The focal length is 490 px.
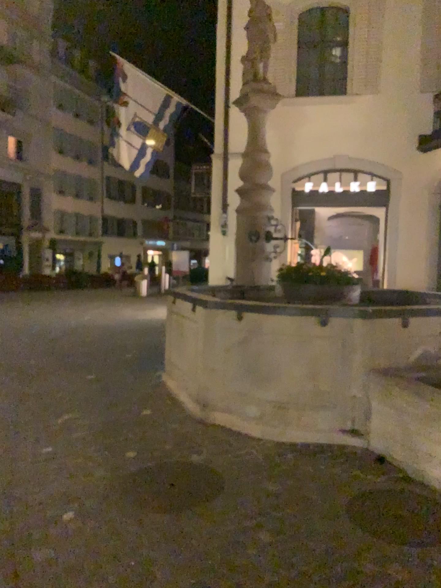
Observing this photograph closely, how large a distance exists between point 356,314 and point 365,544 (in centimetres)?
180

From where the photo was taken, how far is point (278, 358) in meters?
4.11

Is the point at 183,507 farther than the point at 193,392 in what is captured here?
No

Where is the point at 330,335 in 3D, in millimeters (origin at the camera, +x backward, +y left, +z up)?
(-4008, -902, -388)

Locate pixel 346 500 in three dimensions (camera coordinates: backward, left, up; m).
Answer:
(-3.07, -0.79, -1.32)

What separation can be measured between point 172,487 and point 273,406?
3.92 ft

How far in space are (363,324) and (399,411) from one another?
76 centimetres

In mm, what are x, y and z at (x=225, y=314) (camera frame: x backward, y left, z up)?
(-4414, -49, -242)

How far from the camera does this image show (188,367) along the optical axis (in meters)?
4.68

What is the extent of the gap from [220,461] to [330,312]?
4.75 feet

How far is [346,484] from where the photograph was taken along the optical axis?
10.7 feet

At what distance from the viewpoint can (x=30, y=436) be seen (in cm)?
415

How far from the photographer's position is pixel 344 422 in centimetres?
400

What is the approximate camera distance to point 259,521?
286 centimetres

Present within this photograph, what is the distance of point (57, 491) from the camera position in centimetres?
326

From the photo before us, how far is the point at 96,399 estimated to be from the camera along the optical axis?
16.1ft

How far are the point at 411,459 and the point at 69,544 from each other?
228 cm

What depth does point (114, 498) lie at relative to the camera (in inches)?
124

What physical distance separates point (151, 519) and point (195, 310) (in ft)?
6.91
